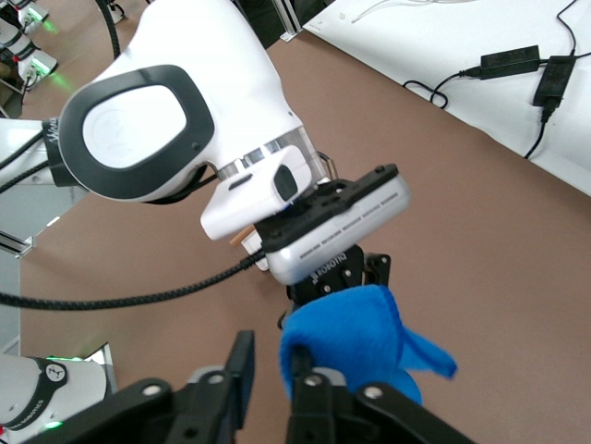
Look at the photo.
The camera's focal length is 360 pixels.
Q: how far to strafe and how far to raise or lower to aim at the towel at (352, 330)
A: The in-plane displacement between the gripper axis and the towel at (352, 330) amounts to 1.3 inches right and 0.6 inches up.
